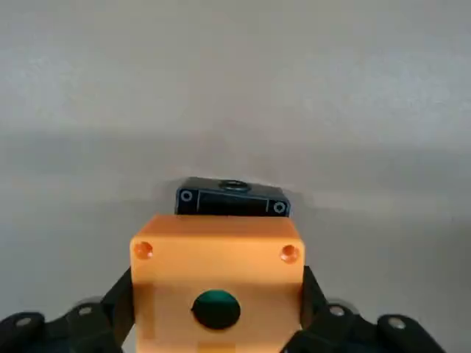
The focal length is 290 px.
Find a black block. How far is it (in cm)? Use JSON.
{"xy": [232, 199], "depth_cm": 17.3}
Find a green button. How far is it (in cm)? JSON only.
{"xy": [217, 307], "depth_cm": 12.8}
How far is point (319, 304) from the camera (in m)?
0.106
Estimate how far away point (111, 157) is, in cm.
20.1
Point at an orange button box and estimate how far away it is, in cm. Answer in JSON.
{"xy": [217, 246], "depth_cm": 12.3}
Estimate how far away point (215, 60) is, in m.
0.189
